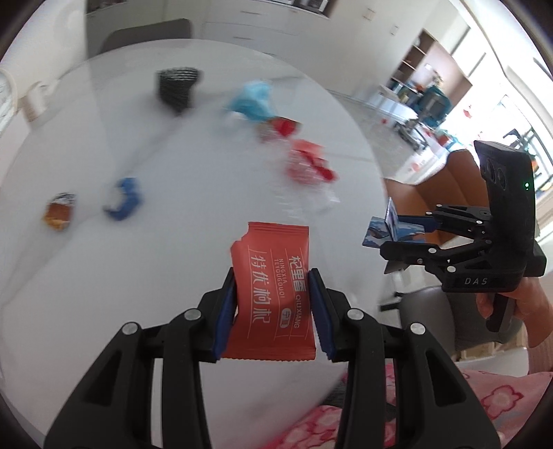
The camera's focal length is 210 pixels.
how far away is point <358, 297> from point <343, 80>
A: 278.6 cm
B: 569.3 cm
A

How far away from the viewer does point <160, 299> sit?
A: 2.4 cm
B: 10.1 cm
C: 20.8 cm
D: 4.9 cm
C

Give the 3D distance separating point <167, 259> and point <140, 247>.
A: 4.0 cm
B: 1.8 cm
A

